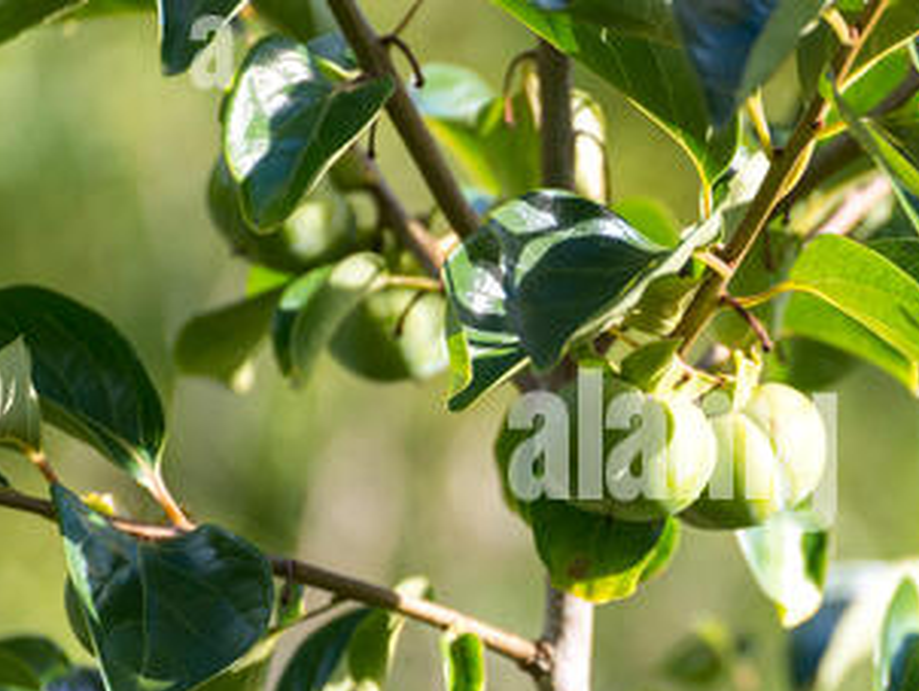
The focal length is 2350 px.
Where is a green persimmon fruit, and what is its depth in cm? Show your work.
Position in the image: (616, 452)
Endpoints: (497, 455), (716, 452)
Size in the image = √((716 − 497)² + (455 − 452)²) = 219 px
True size ≈ 5.2 cm
Distance = focal length × true size / size in the image = 2350 × 5.2 / 219 = 55.8 cm
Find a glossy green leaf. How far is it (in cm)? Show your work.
Position in the image: (543, 284)
Endpoints: (451, 342), (713, 223)
Size in the image = √((713 − 451)² + (342 − 223)²) = 288 px
True size ≈ 6.4 cm
Distance = focal length × true size / size in the image = 2350 × 6.4 / 288 = 52.2 cm
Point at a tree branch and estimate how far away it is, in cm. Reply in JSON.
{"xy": [561, 604], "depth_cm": 65.7}
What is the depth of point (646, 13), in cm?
52.0
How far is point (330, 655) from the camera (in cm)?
69.1
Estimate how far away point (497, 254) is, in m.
0.534
